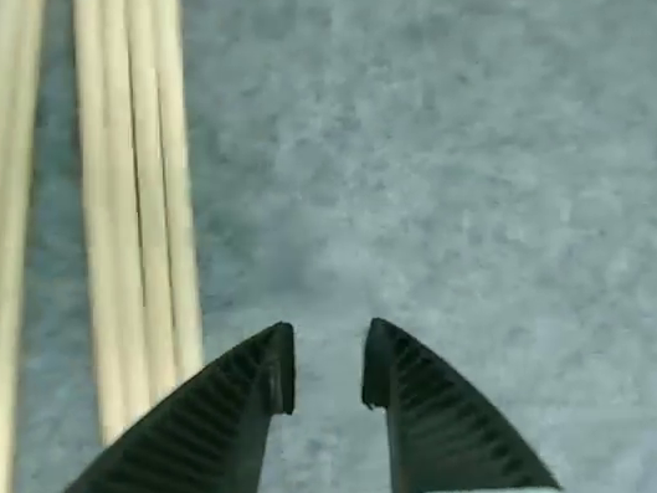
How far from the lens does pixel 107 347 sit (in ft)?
0.42

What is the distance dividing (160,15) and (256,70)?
2.5cm

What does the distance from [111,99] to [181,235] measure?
3.4 cm

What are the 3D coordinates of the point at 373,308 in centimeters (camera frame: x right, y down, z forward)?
(1.2, 1.7, 14.9)

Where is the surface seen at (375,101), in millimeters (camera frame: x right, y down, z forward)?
(13, -39, 148)

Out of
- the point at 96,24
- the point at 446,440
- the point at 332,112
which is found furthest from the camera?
the point at 332,112

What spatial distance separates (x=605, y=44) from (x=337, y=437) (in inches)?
5.48

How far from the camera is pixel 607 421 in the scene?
17.0 cm

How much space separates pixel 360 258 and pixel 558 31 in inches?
3.55

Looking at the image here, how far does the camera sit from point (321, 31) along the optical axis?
0.14m

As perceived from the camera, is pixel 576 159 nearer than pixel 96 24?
No

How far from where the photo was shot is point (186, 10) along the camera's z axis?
5.33 inches

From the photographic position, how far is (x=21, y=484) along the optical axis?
12.9cm

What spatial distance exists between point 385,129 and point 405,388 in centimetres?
7.4

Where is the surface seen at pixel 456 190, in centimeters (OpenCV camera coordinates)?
(3.6, -1.6, 15.5)

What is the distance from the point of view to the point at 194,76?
136 mm

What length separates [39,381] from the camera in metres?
0.13

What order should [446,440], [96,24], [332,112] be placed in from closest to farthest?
1. [446,440]
2. [96,24]
3. [332,112]

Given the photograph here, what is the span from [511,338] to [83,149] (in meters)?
0.12

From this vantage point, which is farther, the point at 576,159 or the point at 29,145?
the point at 576,159

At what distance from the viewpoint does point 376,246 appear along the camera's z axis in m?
0.15

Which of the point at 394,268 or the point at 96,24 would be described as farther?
the point at 394,268

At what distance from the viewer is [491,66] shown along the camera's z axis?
0.16 m
